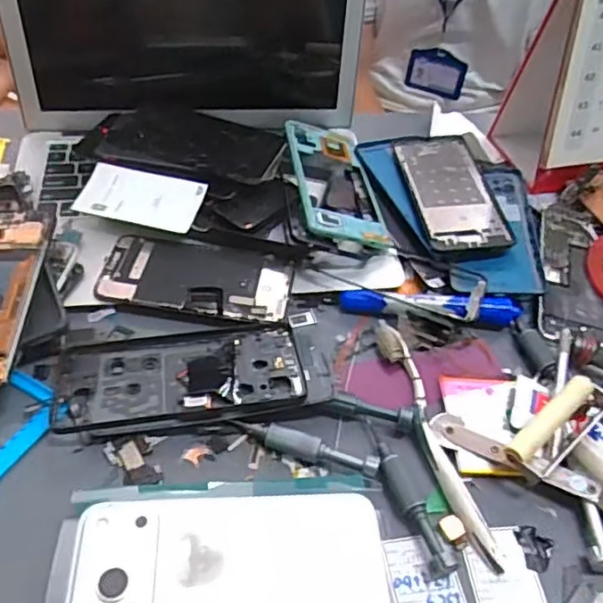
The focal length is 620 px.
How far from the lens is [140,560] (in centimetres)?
31.5

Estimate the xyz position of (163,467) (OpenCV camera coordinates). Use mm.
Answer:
(-85, 103, 380)

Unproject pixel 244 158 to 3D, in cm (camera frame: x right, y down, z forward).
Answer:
(-4.9, -12.3, 53.0)

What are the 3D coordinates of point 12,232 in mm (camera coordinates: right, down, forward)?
(-213, -51, 455)

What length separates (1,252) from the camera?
1.453ft

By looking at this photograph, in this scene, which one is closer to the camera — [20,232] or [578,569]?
[578,569]

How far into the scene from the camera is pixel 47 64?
877 millimetres

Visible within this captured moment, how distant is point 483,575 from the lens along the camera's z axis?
1.159 ft

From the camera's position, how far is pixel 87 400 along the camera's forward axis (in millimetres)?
403

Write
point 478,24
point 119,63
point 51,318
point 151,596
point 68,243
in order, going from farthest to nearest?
point 478,24 → point 119,63 → point 68,243 → point 51,318 → point 151,596

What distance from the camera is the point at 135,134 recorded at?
0.547m

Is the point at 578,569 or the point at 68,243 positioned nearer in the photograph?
the point at 578,569

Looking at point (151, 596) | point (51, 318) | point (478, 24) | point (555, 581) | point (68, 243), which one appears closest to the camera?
point (151, 596)

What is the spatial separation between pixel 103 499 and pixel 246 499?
7.8 centimetres

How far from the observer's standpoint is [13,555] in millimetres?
345

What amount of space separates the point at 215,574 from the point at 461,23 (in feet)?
3.107

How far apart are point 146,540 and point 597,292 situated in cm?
39.5

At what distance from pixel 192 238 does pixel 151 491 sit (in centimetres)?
22.3

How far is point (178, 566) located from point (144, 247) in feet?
0.868

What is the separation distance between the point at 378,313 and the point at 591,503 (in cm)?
19.2

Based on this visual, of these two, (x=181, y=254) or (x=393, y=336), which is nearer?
(x=393, y=336)

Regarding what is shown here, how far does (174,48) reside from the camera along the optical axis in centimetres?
92.4

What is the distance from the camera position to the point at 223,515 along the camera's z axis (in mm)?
335
